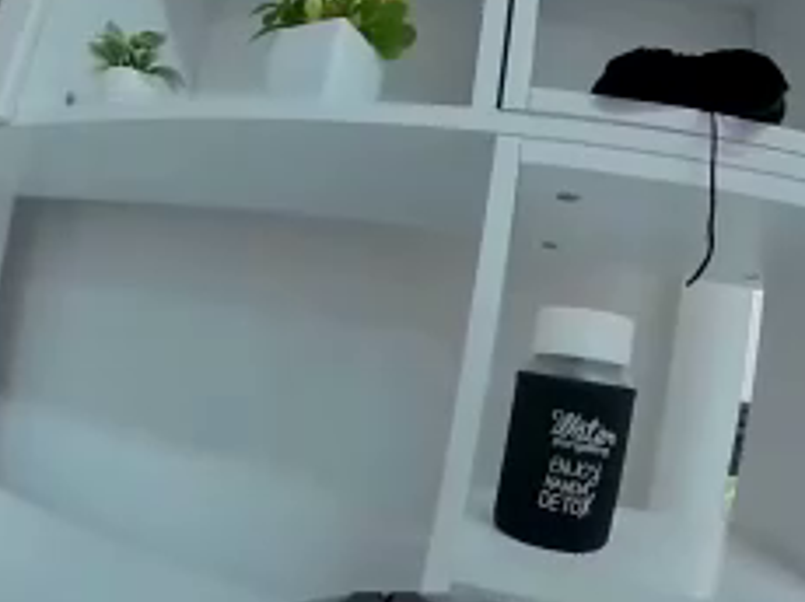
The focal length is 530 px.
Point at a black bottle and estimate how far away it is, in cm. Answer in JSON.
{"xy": [565, 432], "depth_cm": 30.8}
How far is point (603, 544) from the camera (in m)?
0.317
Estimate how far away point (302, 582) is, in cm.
62.8
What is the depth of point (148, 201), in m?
0.604
